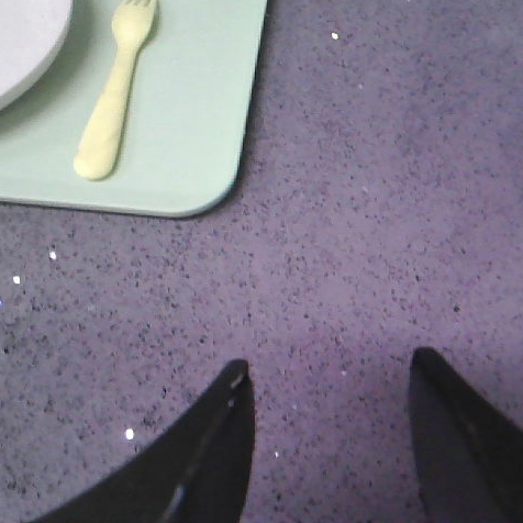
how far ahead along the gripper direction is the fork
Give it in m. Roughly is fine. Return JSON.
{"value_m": 0.22}

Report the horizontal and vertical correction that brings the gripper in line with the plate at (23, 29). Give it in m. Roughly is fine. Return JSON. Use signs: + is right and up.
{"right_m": -0.21, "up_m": 0.08}

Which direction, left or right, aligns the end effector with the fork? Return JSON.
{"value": "left"}

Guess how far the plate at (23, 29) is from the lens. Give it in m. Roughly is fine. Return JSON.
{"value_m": 0.36}

